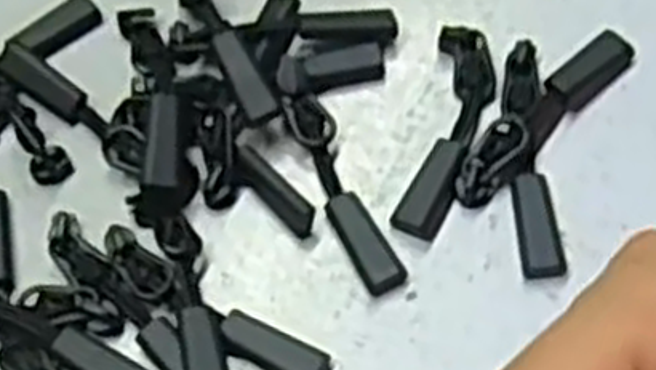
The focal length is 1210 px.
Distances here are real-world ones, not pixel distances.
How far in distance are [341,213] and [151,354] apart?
0.169 feet

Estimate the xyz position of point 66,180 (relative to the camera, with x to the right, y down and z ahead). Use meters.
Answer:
(-0.060, -0.001, 0.279)

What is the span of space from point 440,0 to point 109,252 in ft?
0.337

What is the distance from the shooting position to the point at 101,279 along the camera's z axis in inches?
10.26

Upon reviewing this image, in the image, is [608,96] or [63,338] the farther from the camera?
[608,96]

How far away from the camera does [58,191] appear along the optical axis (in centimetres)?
27.6

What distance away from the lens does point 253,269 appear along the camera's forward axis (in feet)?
0.873

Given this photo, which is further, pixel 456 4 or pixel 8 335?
pixel 456 4

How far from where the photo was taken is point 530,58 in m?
0.286

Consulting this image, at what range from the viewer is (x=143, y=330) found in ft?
0.837

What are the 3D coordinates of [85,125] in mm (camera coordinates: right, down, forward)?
(-57, -14, 283)

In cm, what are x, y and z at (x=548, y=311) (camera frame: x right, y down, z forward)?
(4.7, 2.7, 25.9)

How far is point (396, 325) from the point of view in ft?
0.846

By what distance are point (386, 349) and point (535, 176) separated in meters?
0.052

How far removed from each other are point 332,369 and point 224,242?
0.127 ft

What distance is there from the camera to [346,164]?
0.912 feet

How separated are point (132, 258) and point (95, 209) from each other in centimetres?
1.9

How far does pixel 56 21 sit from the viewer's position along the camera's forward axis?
29.7cm

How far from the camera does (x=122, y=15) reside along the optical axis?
0.969 ft
